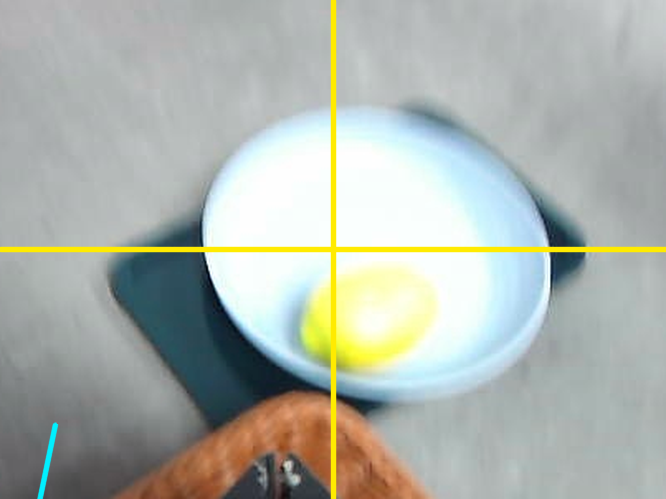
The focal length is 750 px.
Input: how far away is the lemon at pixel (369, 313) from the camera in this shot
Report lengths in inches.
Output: 15.0 in
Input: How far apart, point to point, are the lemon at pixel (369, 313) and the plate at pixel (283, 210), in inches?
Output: 5.1 in
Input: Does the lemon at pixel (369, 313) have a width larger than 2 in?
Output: Yes
